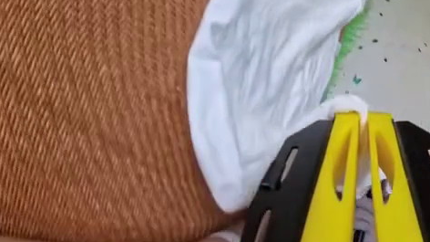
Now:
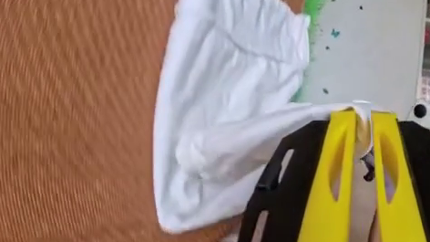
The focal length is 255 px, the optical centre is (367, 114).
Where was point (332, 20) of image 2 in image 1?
[356, 67]
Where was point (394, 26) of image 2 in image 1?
[415, 83]
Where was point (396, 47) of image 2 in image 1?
[415, 103]
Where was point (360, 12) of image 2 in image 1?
[384, 64]
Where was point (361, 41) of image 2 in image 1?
[381, 91]
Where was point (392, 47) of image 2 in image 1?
[410, 102]
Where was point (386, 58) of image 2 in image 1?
[403, 112]
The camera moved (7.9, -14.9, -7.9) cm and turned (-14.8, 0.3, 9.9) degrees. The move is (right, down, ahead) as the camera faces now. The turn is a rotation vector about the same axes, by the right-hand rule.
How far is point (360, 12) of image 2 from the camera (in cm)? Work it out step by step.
In image 1: (384, 64)
Lens distortion: too large to triangulate
Depth ≈ 226.8 cm
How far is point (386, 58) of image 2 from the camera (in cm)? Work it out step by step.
In image 1: (403, 112)
Lens distortion: small
Corrected for the turn = (403, 112) rotated by (14.8, -0.3, -9.9) degrees = (396, 38)
Parallax in y = 38 - 58 = -20 px
Pixels from centre = 38 - 114 = -76 px
Depth = (focal length × move down - pixels from centre × move ahead) / parallax = (255 × (-14.9) - (-76) × (-7.9)) / (-20) = (-3799.5 - 600.4) / (-20) = -4399.9 / (-20) = 220.0 cm
